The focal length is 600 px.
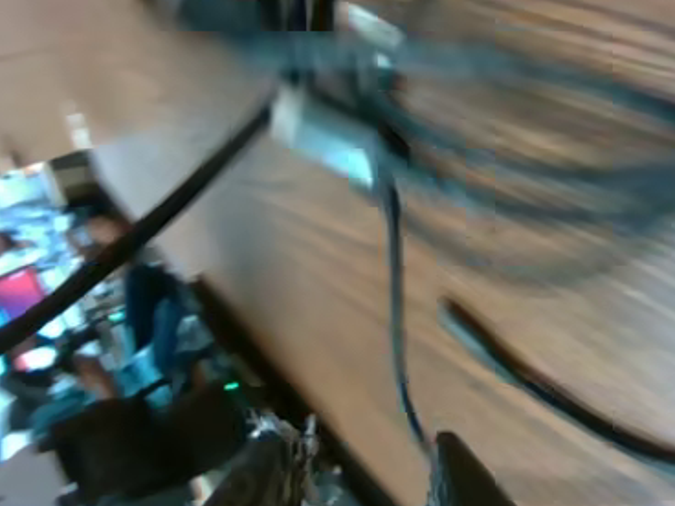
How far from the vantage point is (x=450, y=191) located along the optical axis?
0.196m

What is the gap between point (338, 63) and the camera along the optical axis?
22.2 cm

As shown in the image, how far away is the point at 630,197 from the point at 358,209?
0.438 feet

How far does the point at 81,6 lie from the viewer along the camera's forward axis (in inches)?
21.45

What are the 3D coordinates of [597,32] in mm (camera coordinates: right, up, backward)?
(58, 49, -127)

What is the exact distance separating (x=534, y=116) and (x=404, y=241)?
0.092m

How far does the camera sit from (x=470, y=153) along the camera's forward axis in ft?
0.590

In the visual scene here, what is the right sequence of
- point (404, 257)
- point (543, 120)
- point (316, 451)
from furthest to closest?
point (316, 451), point (404, 257), point (543, 120)

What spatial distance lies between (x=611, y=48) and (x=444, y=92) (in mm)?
60

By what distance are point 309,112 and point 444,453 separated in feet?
0.622

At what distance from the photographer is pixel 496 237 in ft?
0.611

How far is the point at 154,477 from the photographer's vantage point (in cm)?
42.2

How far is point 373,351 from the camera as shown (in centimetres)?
30.5

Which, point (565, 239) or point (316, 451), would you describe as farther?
point (316, 451)

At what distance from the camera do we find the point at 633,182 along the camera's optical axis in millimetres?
135

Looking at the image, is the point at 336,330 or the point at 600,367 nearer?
the point at 600,367

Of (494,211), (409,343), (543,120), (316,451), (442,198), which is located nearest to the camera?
(543,120)

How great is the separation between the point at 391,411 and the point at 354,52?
0.192 meters

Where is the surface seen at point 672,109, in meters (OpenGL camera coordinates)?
(0.070, 0.030, -0.120)

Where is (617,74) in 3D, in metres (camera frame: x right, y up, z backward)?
(0.062, 0.040, -0.127)

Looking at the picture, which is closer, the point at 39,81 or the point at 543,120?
the point at 543,120

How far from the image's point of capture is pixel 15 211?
3158 mm

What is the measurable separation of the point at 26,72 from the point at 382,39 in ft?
2.460
